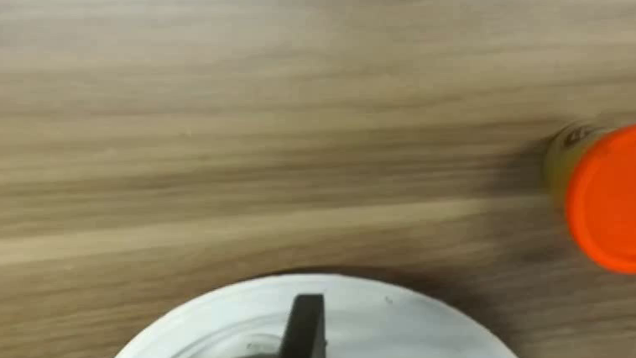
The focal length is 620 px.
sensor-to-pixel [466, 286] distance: 26.6 cm
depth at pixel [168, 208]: 26.4 cm
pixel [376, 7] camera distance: 24.0 cm
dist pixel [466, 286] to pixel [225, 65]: 13.8 cm
